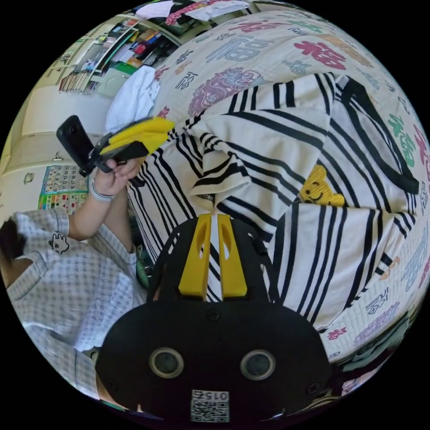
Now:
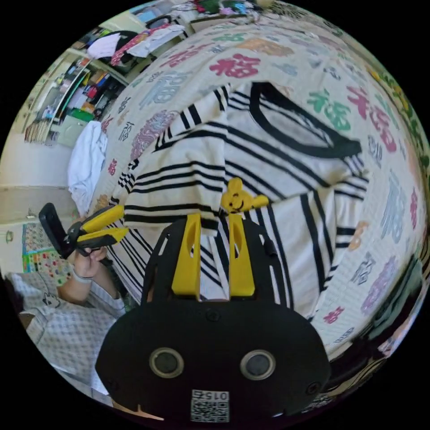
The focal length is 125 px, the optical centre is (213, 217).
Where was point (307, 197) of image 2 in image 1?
[374, 214]
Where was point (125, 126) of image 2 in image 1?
[185, 75]
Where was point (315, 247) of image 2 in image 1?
[361, 264]
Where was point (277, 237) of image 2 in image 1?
[337, 243]
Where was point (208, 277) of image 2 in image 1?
hidden
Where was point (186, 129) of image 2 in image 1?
moved
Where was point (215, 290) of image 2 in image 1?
hidden
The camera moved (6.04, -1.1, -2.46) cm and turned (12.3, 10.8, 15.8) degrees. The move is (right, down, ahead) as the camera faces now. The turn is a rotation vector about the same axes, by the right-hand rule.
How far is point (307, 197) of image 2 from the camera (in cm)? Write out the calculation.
In image 1: (374, 214)
Lens distortion: too large to triangulate
Estimated depth ≈ 14.8 cm
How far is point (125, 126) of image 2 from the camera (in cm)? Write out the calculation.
In image 1: (185, 75)
Lens distortion: too large to triangulate
Estimated depth ≈ 26.5 cm
